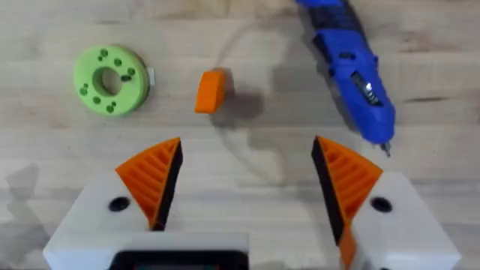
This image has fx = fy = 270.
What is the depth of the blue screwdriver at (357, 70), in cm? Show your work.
Physical size ~ 5.3 cm
Opposite edges: (336, 82), (378, 60)
Size in pixels = sqrt((378 - 336)**2 + (82 - 60)**2) = 47 px
Distance from the camera = focal length * physical size / size in pixels = 270 * 5.3 / 47 = 30.4 cm
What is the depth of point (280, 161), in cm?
37.6
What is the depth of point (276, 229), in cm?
40.7
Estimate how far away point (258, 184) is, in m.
0.387
